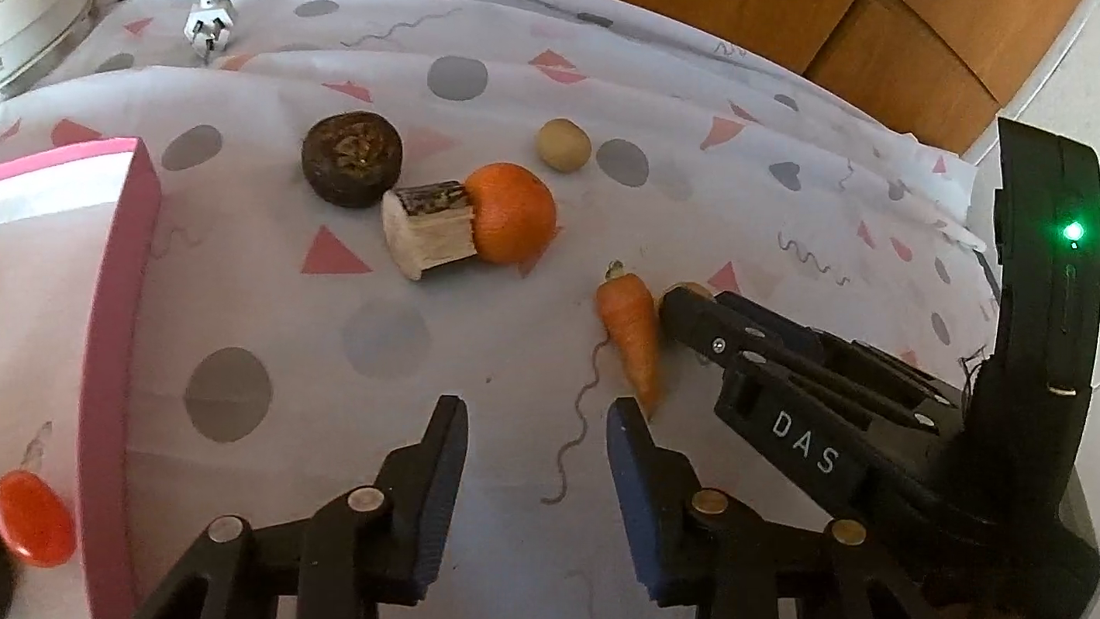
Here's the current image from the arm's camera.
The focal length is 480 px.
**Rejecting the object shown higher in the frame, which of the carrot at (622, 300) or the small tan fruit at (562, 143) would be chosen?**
The carrot.

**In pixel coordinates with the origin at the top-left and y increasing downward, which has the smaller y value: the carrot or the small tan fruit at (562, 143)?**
The small tan fruit.

